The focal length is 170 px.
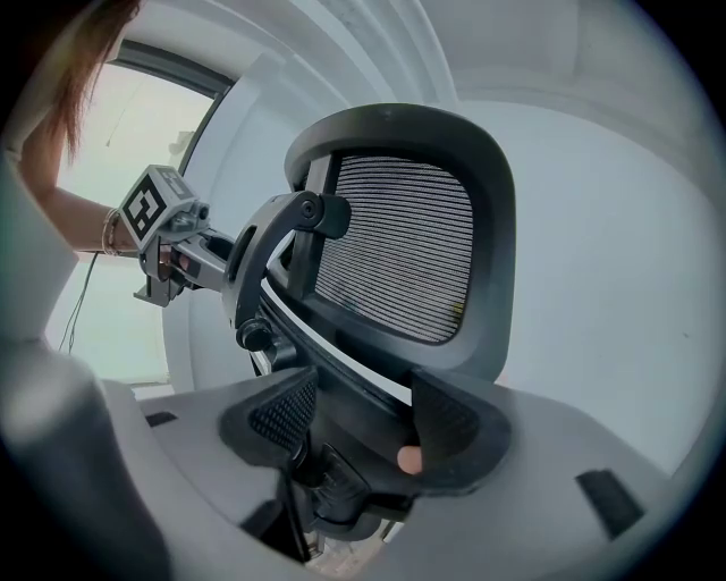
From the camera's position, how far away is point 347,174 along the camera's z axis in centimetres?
11.9

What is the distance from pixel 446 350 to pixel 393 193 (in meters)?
0.109

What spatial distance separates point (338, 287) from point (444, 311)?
0.074 meters

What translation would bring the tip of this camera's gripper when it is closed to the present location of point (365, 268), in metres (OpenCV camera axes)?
(0.009, -0.066, 0.011)

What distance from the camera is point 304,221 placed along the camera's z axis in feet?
0.370

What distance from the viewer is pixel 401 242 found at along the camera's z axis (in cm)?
11.0

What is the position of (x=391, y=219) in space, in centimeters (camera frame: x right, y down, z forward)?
(1.9, -4.6, 11.1)

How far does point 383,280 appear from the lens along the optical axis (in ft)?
0.373

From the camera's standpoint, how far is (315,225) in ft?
0.379

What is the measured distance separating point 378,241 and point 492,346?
4.20 inches

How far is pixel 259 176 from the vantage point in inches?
23.73

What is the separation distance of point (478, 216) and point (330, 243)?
10.5 cm

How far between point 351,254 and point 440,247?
0.201 feet

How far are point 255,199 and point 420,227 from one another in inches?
31.42

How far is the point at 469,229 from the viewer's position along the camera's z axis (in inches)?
3.84

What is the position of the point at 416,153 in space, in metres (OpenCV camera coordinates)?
(0.037, -0.093, 0.099)

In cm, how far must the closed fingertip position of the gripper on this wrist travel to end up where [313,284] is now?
6.8

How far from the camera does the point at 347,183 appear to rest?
0.120 metres

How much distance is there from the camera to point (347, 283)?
0.399 ft

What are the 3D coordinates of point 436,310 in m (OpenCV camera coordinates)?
(0.046, 0.015, 0.104)

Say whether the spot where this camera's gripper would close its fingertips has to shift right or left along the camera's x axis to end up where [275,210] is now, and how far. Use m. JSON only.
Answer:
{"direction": "left", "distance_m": 0.055}

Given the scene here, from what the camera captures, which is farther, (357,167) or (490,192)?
(357,167)
